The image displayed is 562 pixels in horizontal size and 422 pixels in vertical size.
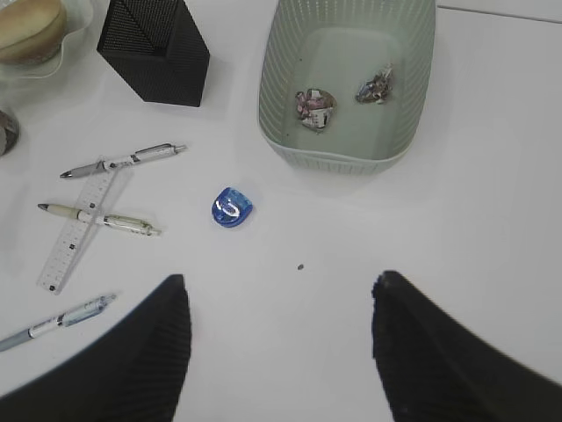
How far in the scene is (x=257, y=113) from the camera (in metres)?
0.404

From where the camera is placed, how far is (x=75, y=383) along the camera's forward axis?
0.070m

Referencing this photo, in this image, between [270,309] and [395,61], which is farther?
[395,61]

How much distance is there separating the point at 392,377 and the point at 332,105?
0.402 metres

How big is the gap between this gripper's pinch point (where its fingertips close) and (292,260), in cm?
34.2

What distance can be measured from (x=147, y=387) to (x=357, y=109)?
1.448ft

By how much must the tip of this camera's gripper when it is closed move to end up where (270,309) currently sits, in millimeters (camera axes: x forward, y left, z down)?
(329, 12, 95)

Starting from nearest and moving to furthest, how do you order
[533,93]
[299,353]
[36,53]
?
1. [299,353]
2. [533,93]
3. [36,53]

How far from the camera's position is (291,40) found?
48.7 centimetres

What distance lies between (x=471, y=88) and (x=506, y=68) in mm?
45

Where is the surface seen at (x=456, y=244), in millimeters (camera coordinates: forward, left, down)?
(445, -179, 52)

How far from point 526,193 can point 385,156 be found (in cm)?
14.7

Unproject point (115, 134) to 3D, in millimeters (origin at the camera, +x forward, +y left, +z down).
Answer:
(520, 201, -72)

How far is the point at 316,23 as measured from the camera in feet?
1.675

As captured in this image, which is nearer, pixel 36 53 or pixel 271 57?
pixel 271 57

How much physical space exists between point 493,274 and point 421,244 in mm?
74

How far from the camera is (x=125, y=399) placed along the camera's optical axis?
0.239 ft

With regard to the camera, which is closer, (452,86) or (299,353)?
(299,353)

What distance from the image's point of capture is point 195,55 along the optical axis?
483mm

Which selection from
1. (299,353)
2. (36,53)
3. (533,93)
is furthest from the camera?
(36,53)

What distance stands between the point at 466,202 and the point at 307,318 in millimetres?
206

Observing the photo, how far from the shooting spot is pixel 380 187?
1.537 feet

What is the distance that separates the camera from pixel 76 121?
53.0cm

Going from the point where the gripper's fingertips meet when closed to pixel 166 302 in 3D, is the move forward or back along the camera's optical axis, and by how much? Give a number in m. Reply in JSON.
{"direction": "back", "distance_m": 0.023}

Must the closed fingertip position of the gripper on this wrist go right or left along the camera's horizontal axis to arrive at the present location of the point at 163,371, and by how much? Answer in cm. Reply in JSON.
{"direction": "left", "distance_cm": 2.5}

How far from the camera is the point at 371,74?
0.498m

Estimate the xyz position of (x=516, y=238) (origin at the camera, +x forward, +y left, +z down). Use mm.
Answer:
(440, -238, 45)
